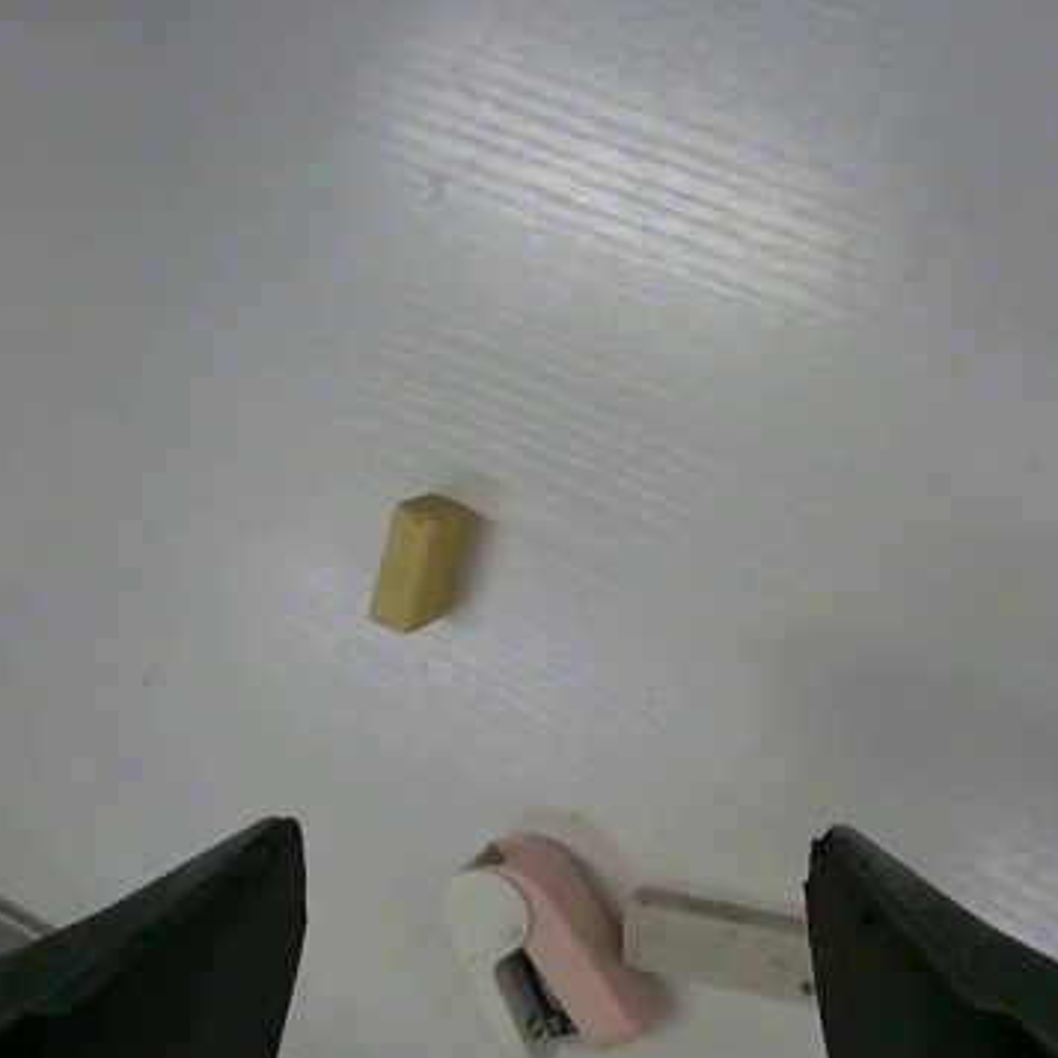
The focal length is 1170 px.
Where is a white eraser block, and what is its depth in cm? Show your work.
Location: (679, 934)
Opposite edges: (713, 981), (729, 905)
Apparent span = √((729 − 713)² + (981 − 905)²) = 78 px
Physical span ≈ 2.1 cm
Distance from the camera = focal length × physical span ÷ apparent span = 1170 × 2.1 ÷ 78 = 31.5 cm
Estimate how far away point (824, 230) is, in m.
0.261
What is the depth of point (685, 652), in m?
0.302
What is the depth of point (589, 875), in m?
0.331
